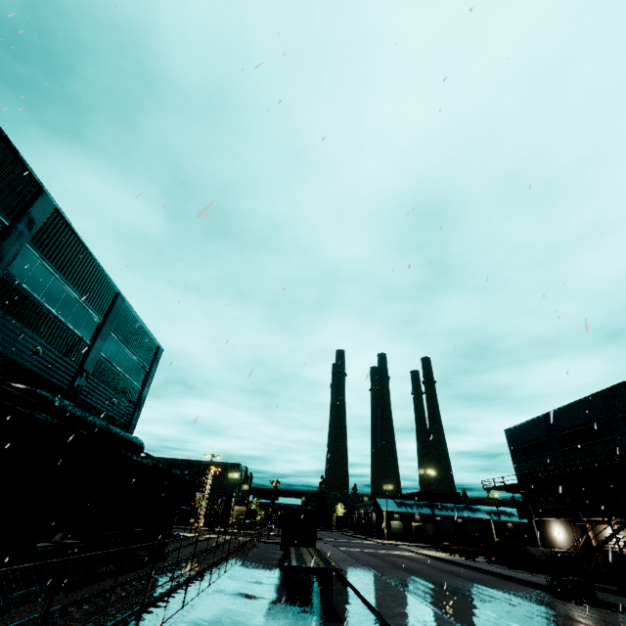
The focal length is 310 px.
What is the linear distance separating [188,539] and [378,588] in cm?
2781

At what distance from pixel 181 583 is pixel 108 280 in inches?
677

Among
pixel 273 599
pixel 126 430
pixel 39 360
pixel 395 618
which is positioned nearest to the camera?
pixel 395 618

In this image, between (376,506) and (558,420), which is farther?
(376,506)

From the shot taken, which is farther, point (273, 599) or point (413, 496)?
point (413, 496)

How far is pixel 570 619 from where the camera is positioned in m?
14.1

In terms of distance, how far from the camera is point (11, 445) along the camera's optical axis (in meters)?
8.79

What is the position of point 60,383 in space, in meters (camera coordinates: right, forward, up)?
(-13.82, 17.11, -3.88)

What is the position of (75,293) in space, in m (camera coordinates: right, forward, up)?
(-13.39, 17.67, 1.08)

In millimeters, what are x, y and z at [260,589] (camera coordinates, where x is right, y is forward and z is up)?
(-2706, 16188, -14291)

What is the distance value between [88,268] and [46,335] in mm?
4601

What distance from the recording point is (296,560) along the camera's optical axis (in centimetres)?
1413

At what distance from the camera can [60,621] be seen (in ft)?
28.2

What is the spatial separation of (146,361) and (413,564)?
103 feet

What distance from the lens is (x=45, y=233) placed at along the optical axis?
603 inches

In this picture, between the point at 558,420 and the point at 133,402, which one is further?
the point at 558,420

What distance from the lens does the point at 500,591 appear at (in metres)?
19.7

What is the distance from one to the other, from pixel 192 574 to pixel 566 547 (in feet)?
126

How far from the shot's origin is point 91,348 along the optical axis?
1911cm

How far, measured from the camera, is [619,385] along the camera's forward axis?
94.6 ft

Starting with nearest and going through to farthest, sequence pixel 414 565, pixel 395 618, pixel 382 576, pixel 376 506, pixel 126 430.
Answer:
pixel 395 618, pixel 382 576, pixel 126 430, pixel 414 565, pixel 376 506

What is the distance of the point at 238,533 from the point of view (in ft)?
182

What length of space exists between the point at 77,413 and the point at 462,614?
20522 mm
